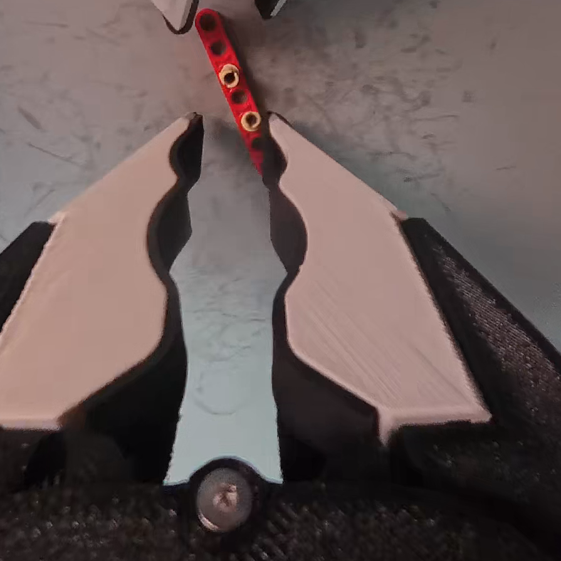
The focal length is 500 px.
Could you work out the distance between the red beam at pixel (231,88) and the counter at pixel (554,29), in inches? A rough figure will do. About 4 inches.
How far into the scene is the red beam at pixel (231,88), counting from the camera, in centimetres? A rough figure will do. About 14 centimetres.
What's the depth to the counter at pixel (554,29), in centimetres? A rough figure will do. About 15 centimetres.
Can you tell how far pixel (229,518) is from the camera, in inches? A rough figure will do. About 2 inches.
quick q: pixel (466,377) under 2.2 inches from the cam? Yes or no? No.
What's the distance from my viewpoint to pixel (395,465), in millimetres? About 68 millimetres.
